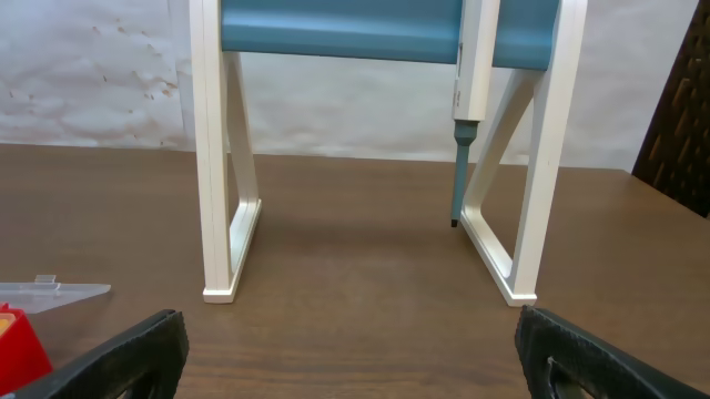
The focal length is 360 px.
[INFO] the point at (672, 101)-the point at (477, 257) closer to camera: The point at (477, 257)
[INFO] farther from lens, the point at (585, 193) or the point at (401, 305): The point at (585, 193)
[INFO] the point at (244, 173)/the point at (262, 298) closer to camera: The point at (262, 298)
